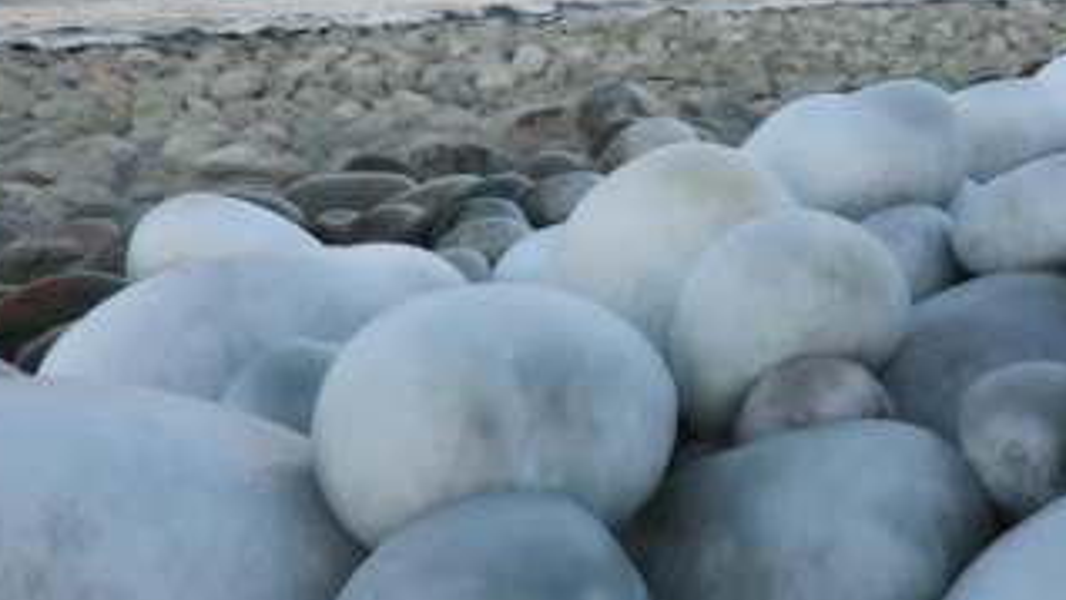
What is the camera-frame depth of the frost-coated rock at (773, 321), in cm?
185.9
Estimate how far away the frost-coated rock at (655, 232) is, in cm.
217.8
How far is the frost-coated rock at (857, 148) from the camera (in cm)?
259.0
